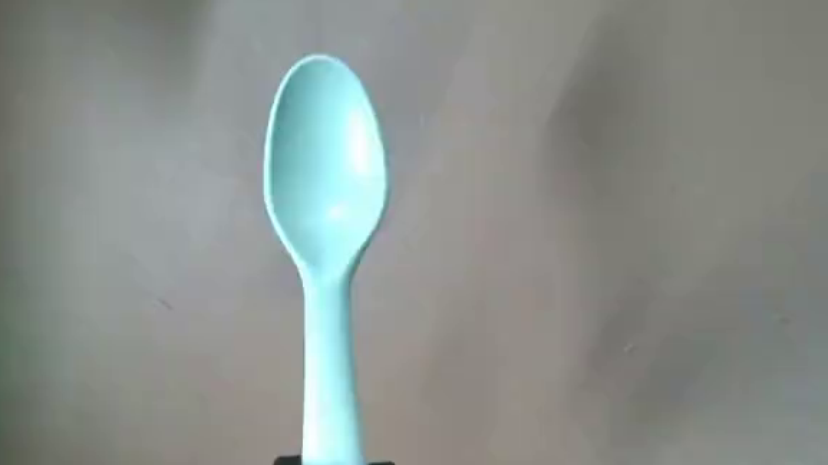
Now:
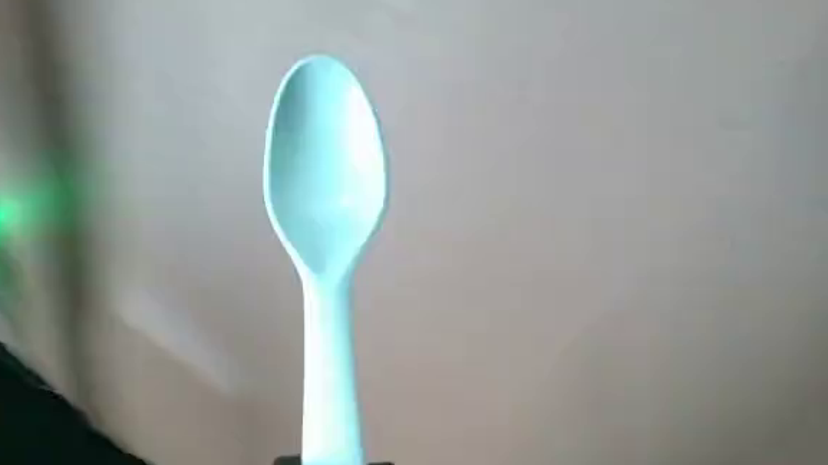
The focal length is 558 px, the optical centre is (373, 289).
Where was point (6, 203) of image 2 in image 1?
out of view
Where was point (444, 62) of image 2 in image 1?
[513, 303]
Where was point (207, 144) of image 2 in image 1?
[133, 353]
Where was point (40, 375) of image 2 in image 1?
out of view
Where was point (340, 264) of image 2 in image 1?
moved
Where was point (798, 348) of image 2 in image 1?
out of view
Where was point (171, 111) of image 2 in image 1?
[83, 305]
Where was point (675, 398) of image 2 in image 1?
out of view
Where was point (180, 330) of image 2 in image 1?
out of view
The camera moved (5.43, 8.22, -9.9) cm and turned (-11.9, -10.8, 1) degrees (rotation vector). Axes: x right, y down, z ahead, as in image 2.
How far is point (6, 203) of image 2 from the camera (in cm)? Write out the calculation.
In image 1: out of view, so can't triangulate
Estimated depth ≈ 65.6 cm
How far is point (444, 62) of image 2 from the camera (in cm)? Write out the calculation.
In image 1: (513, 303)
Lens distortion: small
Without the rotation = (513, 303) rotated by (11.9, 10.8, -1) degrees = (635, 179)
Parallax in x = 635 - 444 = 191 px
Pixels from centre = 635 - 373 = 262 px
Depth = (focal length * move right - pixels from centre * move ahead) / parallax = (558 * 5.43 - 262 * (-9.9)) / 191 = (3029.94 - (-2593.8)) / 191 = 5623.74 / 191 = 29.4 cm
